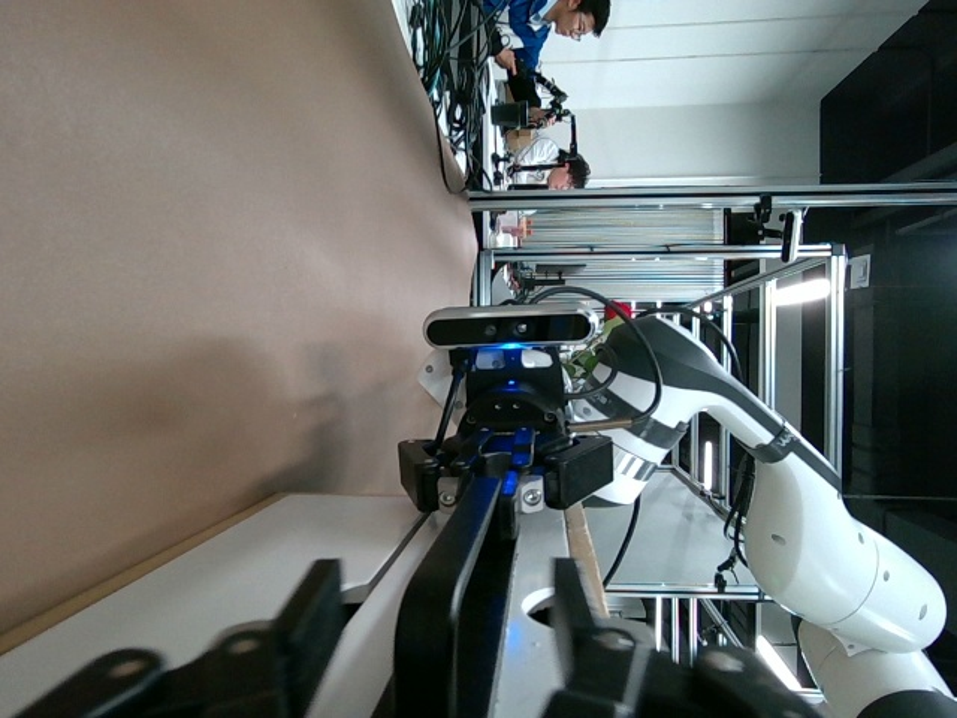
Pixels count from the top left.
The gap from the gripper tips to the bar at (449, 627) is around 3.4 centimetres.
